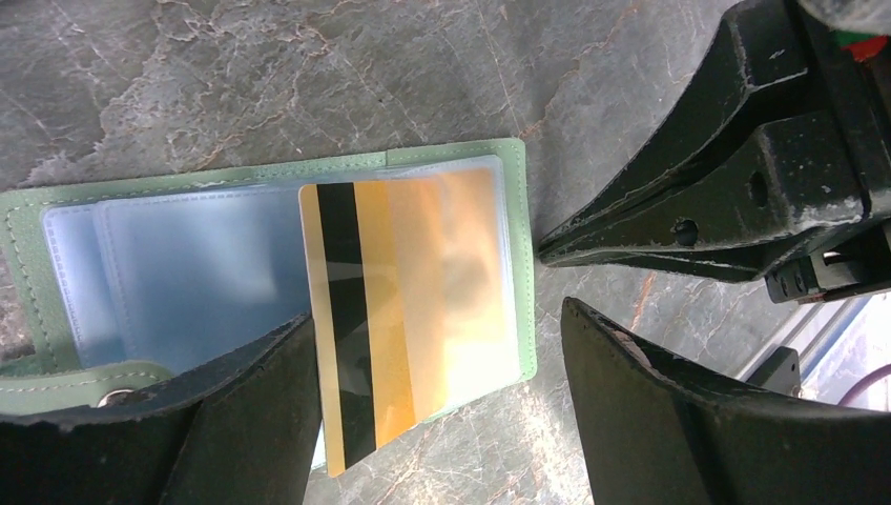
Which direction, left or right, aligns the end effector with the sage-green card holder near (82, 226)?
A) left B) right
A)
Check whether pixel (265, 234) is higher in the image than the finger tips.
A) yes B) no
A)
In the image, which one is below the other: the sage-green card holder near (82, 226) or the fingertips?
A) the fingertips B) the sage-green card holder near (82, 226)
A)
